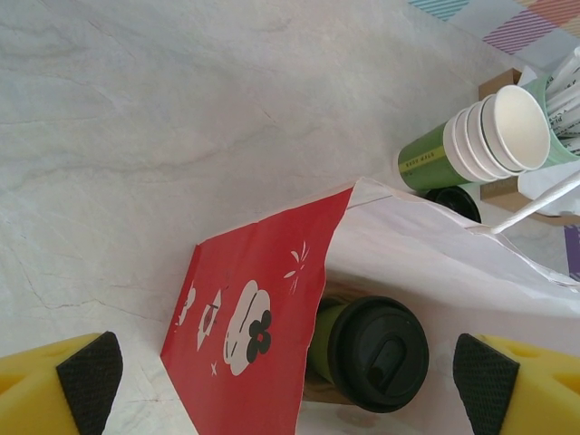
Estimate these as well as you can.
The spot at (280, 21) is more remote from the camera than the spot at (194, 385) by 24.4 cm.
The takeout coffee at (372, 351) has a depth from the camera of 26.8 cm.
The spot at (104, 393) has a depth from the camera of 8.7 cm.
